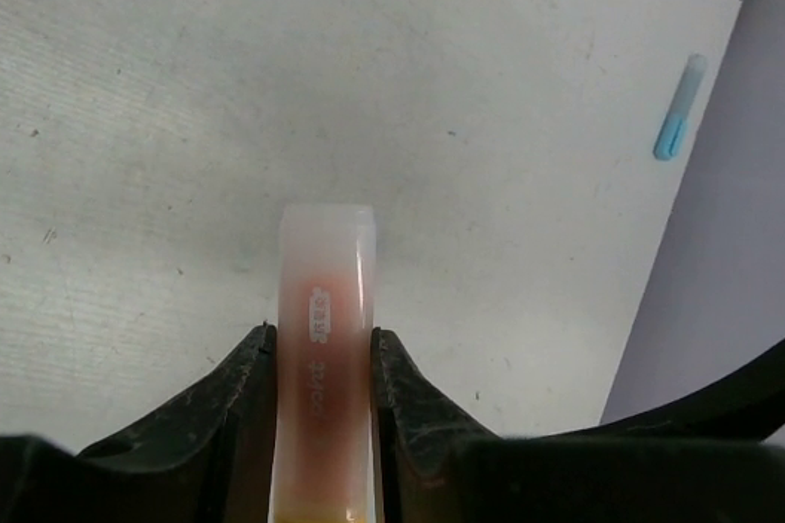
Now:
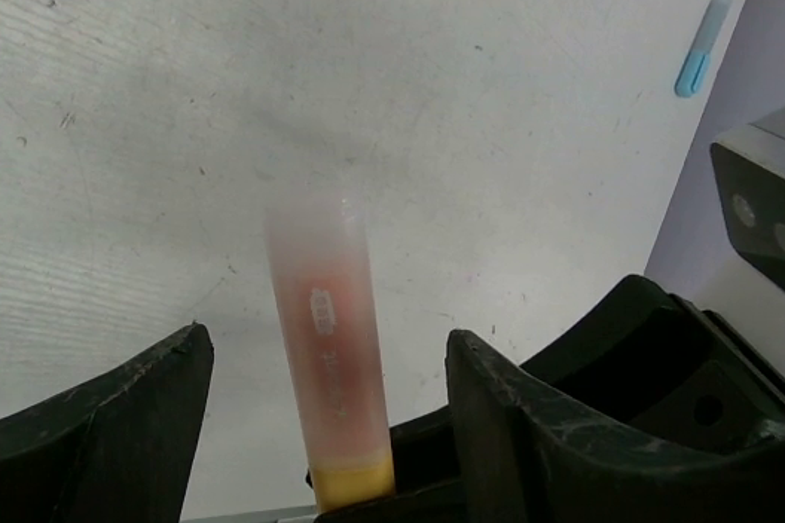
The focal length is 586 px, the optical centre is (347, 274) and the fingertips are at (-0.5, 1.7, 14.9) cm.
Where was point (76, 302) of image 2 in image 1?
[58, 402]
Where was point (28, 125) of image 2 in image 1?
[13, 244]
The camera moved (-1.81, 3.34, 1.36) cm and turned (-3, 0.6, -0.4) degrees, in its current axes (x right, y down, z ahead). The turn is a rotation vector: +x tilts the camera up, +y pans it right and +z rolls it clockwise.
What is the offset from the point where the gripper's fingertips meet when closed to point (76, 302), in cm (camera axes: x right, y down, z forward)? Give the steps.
Same point in image 1: (58, 402)
Lens distortion: small
Corrected for the turn = (58, 402) rotated by (3, -0.6, 0.4) degrees = (52, 369)
Parallax in y = 369 - 302 = 67 px
Pixels from centre = 369 - 274 = 95 px
Depth = (focal length * move down - pixels from centre * move ahead) / parallax = (586 * 3.34 - 95 * 1.36) / 67 = (1957.24 - 129.2) / 67 = 1828.04 / 67 = 27.3 cm
Right of the camera = (x - centre x) * depth / focal length = (76 - 347) * 27.3 / 586 = -12.6 cm
Down from the camera = (y - centre y) * depth / focal length = (302 - 274) * 27.3 / 586 = 1.3 cm
From the fingertips = (right, down, depth) - fingertips = (-12.6, 1.3, 27.3) - (-0.5, 1.7, 14.9) = (-12.1, -0.4, 12.4) cm
Would closing now pinch that exact spot? no
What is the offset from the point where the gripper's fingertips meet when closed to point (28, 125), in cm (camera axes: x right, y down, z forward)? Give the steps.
Same point in image 1: (13, 244)
Lens distortion: small
Corrected for the turn = (13, 244) rotated by (3, -0.6, 0.4) degrees = (4, 210)
Parallax in y = 210 - 125 = 85 px
Pixels from centre = 210 - 274 = -64 px
Depth = (focal length * move down - pixels from centre * move ahead) / parallax = (586 * 3.34 - (-64) * 1.36) / 85 = (1957.24 - (-87.04)) / 85 = 2044.28 / 85 = 24.1 cm
Right of the camera = (x - centre x) * depth / focal length = (28 - 347) * 24.1 / 586 = -13.1 cm
Down from the camera = (y - centre y) * depth / focal length = (125 - 274) * 24.1 / 586 = -6.1 cm
From the fingertips = (right, down, depth) - fingertips = (-13.1, -6.1, 24.1) - (-0.5, 1.7, 14.9) = (-12.6, -7.8, 9.2) cm
Would closing now pinch that exact spot? no
